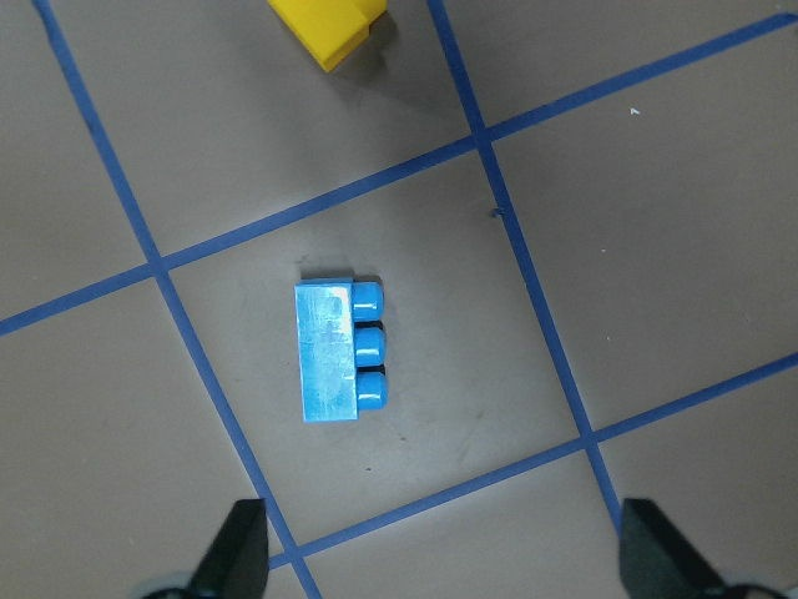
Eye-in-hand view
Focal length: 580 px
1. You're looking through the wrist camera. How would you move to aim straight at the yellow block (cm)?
5.7 left, 20.1 up
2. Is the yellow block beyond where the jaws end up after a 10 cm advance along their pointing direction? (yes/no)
Yes
